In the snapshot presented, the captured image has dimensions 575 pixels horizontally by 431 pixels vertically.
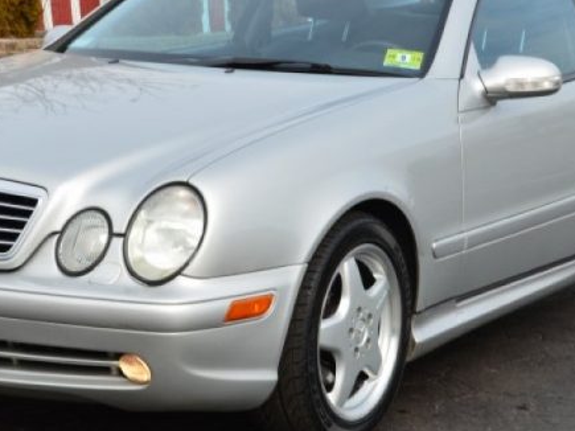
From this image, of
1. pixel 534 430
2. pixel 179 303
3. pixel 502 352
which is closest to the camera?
pixel 179 303

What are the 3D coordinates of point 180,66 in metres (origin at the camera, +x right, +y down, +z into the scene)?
(-0.35, -0.49, 5.14)

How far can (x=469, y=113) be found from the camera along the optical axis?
4978mm

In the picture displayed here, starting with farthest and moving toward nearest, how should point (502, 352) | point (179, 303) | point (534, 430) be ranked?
point (502, 352)
point (534, 430)
point (179, 303)

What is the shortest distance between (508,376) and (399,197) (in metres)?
1.04

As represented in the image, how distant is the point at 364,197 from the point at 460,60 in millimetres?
885

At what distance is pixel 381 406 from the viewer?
4610mm

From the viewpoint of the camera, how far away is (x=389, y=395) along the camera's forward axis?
4.65 meters

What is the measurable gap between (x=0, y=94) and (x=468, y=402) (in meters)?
1.76

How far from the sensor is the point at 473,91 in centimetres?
503

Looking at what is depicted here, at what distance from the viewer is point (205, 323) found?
13.1ft

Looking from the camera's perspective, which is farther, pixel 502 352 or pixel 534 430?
pixel 502 352

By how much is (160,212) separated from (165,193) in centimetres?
5

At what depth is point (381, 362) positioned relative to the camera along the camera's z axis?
4.66 m

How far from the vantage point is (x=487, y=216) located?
16.5 feet

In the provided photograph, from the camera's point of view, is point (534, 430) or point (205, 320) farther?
point (534, 430)

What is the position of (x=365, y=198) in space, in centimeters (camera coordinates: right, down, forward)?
(22, -5, 441)

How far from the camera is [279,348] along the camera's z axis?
13.7 ft

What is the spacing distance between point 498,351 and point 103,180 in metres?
2.07

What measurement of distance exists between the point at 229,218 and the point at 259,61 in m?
1.23

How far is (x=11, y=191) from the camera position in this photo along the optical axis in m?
4.08

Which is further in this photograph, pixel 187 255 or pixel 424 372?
pixel 424 372

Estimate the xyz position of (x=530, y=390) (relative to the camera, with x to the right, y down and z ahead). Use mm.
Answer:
(798, 575, 5148)
